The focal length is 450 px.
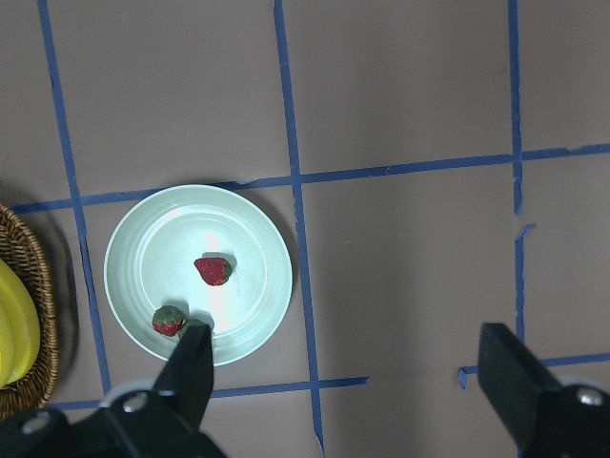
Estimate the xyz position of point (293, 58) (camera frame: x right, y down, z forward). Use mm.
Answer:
(-20, -173, 459)

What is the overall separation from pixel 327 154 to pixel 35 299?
0.346m

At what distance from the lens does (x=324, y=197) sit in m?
0.481

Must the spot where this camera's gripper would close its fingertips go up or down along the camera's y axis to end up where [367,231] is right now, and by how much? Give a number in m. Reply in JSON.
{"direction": "up", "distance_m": 0.034}

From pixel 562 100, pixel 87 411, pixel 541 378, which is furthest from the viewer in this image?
pixel 87 411

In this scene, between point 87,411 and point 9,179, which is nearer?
point 9,179

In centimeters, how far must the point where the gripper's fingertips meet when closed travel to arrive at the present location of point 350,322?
35.2

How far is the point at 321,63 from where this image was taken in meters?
0.460

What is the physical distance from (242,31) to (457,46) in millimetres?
222

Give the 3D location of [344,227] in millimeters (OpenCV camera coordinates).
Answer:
(35, 0, 487)

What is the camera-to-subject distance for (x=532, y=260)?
495 mm

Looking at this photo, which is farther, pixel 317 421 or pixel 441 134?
pixel 317 421

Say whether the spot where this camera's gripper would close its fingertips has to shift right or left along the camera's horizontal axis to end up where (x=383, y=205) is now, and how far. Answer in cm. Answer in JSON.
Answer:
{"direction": "right", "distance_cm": 6.5}

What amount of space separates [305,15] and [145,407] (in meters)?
0.438

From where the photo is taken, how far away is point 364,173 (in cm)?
47.8

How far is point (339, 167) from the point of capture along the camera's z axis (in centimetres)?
47.7

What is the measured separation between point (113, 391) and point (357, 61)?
45.6 centimetres

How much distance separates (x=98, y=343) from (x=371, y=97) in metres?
0.405

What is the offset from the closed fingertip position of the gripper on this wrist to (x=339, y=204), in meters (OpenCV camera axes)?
(0.018, -0.063, 0.323)

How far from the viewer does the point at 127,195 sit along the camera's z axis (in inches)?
18.85

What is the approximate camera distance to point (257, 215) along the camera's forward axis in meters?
0.466

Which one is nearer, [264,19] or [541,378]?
[541,378]

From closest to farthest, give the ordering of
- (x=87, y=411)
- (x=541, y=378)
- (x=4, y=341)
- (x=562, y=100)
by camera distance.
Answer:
(x=541, y=378) → (x=4, y=341) → (x=562, y=100) → (x=87, y=411)

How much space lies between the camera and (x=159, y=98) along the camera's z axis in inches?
18.28

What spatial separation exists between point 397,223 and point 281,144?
15.2 cm

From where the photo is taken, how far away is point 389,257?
1.614ft

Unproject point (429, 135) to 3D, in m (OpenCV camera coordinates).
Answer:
(0.123, -0.096, 0.472)
